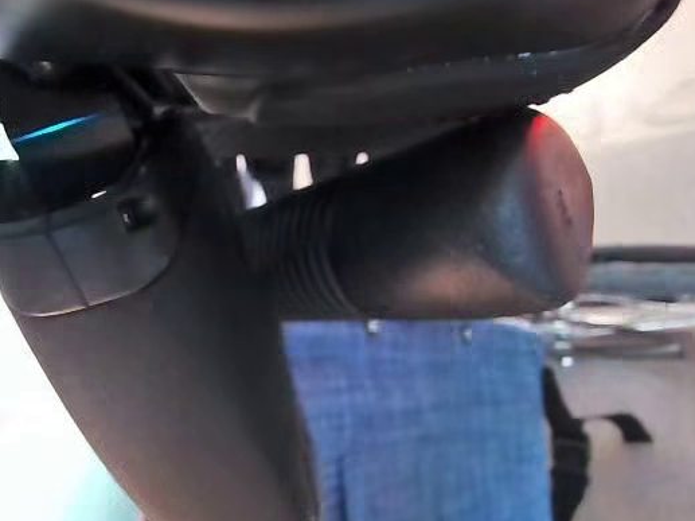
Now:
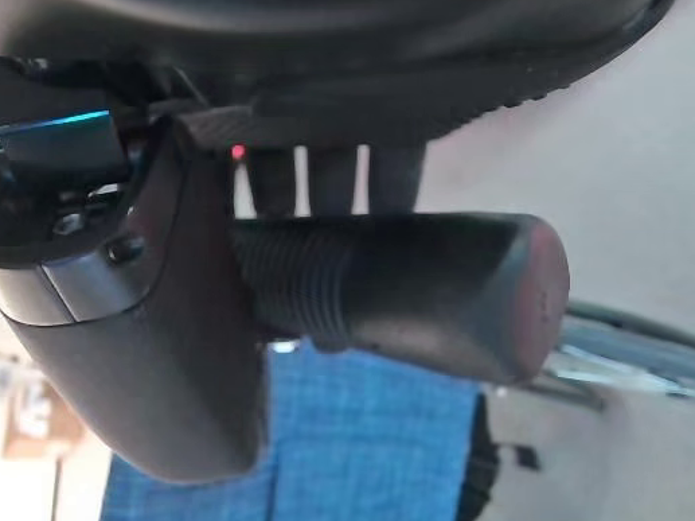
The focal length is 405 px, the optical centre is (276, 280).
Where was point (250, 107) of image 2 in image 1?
on the gripper
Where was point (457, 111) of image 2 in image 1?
on the gripper
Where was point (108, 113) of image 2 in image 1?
on the gripper
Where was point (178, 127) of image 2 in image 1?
on the gripper
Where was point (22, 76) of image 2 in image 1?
on the gripper
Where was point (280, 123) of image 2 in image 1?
on the gripper
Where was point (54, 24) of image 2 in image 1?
on the gripper
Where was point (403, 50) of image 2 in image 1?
on the gripper
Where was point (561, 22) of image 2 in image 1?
on the gripper
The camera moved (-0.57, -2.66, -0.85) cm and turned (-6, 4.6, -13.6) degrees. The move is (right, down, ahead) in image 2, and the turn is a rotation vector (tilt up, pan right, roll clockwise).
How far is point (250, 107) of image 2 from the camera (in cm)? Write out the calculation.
In image 1: it moves with the camera, so can't triangulate
Depth ~ 6.4 cm
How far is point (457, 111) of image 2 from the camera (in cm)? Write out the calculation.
In image 1: it moves with the camera, so can't triangulate
Depth ~ 6.6 cm
